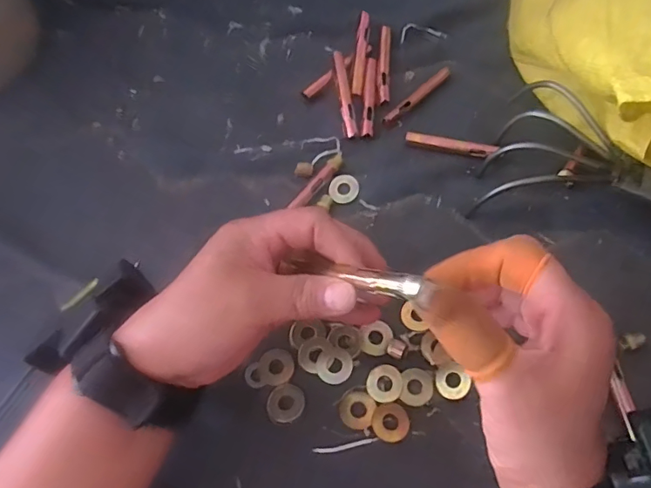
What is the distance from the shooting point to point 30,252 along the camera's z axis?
0.39m

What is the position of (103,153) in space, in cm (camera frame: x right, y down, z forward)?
(-18.6, -7.6, 43.1)

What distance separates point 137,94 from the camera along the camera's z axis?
45.8 cm

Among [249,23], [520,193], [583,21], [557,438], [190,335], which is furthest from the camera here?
[249,23]

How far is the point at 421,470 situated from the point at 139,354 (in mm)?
182

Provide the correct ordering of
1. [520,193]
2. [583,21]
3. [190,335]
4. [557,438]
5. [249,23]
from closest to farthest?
[557,438] → [190,335] → [583,21] → [520,193] → [249,23]

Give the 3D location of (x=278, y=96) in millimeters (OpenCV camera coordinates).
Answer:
(-42, -133, 449)

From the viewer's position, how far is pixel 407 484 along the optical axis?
0.992ft

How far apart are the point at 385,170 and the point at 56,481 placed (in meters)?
0.30

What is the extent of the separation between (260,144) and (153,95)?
0.12 metres

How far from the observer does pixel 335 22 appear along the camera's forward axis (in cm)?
48.3

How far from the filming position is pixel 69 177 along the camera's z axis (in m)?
0.42

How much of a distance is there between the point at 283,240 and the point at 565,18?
26.3cm

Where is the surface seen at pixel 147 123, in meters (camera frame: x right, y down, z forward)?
(-0.155, -0.106, 0.446)

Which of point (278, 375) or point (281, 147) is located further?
point (281, 147)

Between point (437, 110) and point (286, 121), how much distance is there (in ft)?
0.44

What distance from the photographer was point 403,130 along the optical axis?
0.42 meters

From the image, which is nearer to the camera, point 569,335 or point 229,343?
point 569,335

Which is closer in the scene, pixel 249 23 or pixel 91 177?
pixel 91 177

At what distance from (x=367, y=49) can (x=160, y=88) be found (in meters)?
0.19

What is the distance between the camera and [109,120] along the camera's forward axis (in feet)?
1.47

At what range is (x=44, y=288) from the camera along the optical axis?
1.246 ft

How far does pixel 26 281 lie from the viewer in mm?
381
